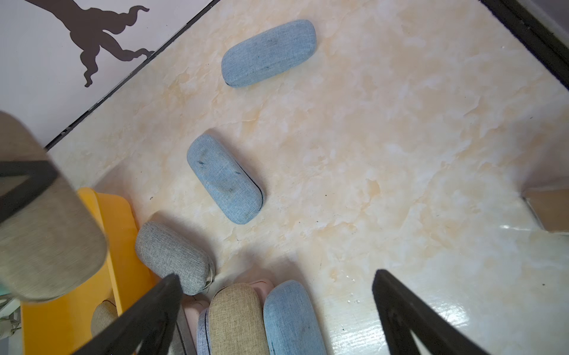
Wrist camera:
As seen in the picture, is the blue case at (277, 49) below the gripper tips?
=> No.
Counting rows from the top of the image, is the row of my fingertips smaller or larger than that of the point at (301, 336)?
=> The row number is smaller for the fingertips.
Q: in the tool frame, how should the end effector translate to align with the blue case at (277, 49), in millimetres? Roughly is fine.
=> 5 millimetres to the left and 110 millimetres up, roughly.
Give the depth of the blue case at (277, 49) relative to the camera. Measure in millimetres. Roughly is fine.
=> Close to 303 millimetres.
